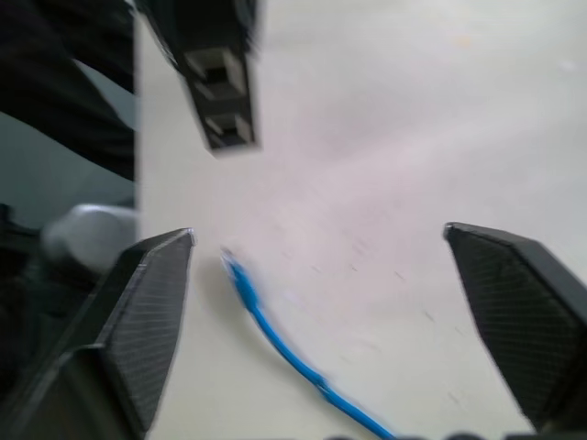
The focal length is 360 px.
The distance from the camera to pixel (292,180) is 0.23 m.
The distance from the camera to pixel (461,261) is 0.10 m.
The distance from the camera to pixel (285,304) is 0.20 m.
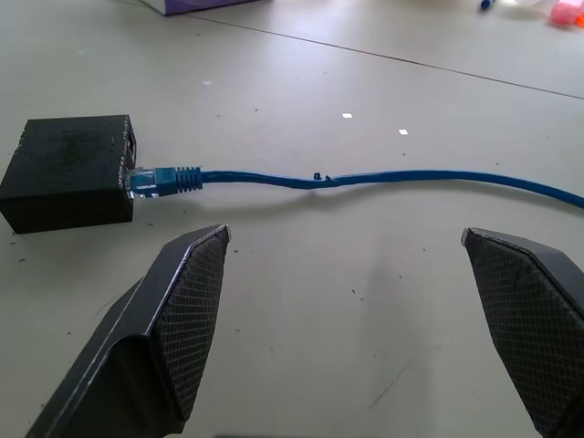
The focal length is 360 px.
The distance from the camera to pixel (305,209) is 0.16 m.
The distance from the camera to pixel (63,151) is 0.15 m.
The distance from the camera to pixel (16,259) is 0.13 m.
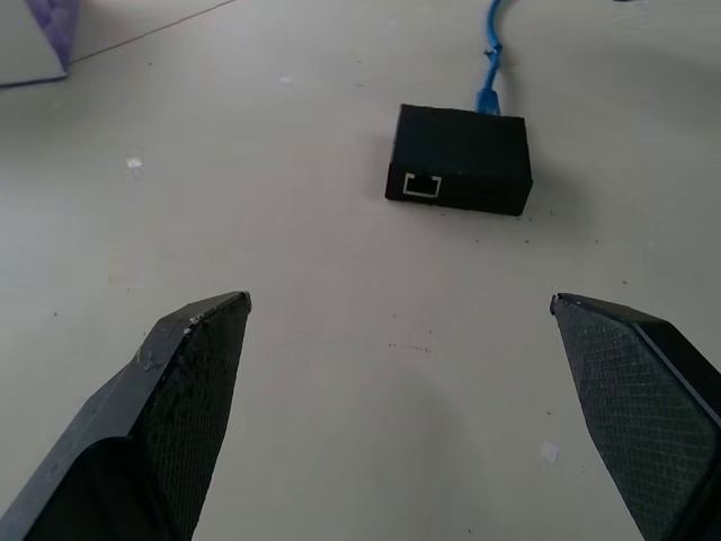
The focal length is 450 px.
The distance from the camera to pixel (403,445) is 0.12 m.
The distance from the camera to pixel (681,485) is 0.06 m.
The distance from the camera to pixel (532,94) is 0.23 m.
